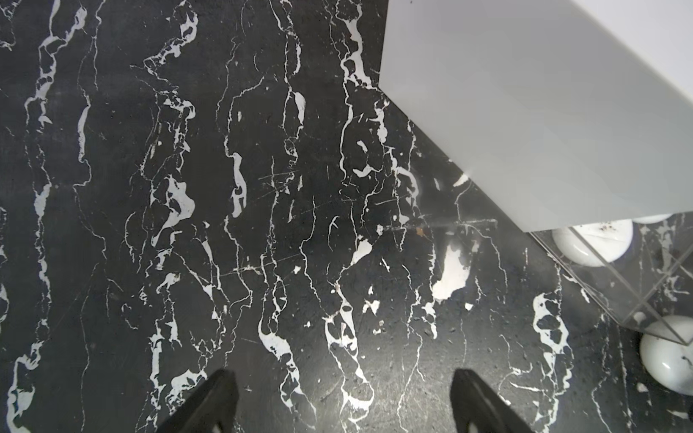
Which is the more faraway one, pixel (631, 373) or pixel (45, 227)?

Pixel (45, 227) lies farther out.

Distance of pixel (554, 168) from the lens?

6.1 in.

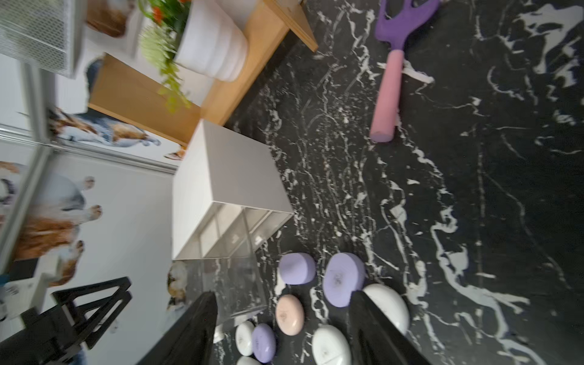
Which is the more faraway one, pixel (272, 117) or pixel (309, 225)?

Pixel (272, 117) lies farther out.

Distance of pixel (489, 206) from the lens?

6.9 in.

